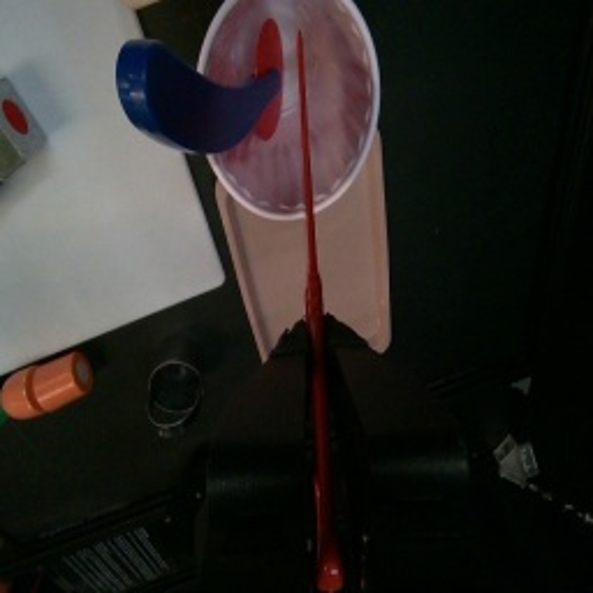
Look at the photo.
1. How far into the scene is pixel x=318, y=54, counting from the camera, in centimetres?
25.1
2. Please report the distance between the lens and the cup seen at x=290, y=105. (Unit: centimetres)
28.5
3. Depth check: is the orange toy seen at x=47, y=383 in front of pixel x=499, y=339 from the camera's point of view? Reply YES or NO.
YES
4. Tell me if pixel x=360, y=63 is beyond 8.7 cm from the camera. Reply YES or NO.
YES
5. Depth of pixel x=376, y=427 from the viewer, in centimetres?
7.6
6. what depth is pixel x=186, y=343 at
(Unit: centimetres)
38.0
